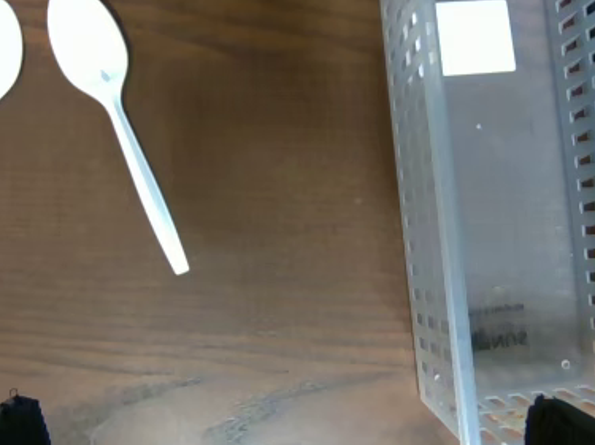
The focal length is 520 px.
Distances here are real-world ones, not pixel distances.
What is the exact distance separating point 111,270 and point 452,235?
0.183 meters

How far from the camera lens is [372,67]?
1.026 feet

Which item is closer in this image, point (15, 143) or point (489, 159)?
point (15, 143)

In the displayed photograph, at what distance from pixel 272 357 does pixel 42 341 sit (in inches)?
5.03

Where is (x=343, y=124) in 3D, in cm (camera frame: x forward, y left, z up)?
(30.7, -2.7, 5.8)

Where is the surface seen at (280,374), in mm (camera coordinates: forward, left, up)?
(290, 10, -87)

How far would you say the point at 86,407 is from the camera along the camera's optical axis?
276 millimetres

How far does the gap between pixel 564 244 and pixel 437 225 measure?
137mm

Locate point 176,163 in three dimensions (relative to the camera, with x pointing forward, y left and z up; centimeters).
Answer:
(29.3, 6.9, 3.3)

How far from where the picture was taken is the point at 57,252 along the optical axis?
281mm

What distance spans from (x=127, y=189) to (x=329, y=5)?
0.161 m

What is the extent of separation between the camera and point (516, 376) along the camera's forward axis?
1.002ft

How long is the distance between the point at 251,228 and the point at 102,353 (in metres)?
0.108

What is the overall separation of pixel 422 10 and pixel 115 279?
0.677ft

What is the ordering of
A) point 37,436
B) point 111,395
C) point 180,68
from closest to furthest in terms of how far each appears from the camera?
1. point 37,436
2. point 111,395
3. point 180,68

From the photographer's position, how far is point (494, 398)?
11.89 inches

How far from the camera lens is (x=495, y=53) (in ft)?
1.053

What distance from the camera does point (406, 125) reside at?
0.910ft

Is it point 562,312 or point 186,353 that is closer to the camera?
point 186,353

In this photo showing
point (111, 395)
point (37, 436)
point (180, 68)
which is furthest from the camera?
point (180, 68)

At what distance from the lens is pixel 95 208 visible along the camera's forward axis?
0.937ft

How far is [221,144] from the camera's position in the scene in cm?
29.7

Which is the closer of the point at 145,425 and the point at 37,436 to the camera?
the point at 37,436
